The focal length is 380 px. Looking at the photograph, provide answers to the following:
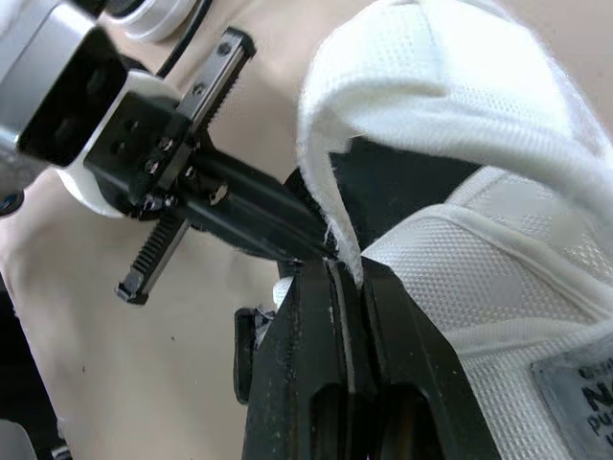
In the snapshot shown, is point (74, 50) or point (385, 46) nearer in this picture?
point (385, 46)

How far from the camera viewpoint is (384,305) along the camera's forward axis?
2.71 inches

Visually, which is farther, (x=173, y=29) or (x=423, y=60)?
(x=173, y=29)

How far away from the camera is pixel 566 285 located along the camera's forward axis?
8.7 cm

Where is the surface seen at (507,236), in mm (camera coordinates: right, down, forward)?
(51, 1, 96)

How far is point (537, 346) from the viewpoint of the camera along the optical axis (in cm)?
8.6

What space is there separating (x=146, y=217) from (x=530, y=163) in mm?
146

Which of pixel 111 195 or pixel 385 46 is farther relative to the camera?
pixel 111 195

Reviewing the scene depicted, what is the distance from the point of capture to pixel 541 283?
0.09 metres

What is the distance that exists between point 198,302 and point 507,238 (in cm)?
15.7

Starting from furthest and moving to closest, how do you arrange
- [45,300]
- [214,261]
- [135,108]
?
[45,300], [214,261], [135,108]

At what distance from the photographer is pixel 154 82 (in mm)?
146

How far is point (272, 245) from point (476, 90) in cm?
8.9

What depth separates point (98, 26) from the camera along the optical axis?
0.319ft

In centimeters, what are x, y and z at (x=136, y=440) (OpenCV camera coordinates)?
(-9.6, 11.7, 20.8)

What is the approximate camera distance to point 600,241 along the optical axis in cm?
8.6

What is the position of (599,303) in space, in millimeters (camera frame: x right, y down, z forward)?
(65, 16, 82)

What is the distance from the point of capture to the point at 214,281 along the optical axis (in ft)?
0.65

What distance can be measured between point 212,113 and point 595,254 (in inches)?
5.26

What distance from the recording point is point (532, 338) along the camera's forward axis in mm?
86

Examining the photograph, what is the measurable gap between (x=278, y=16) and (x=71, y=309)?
0.764 feet

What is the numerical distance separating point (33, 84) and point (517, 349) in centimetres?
13.5

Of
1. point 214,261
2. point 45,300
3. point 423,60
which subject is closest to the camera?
point 423,60
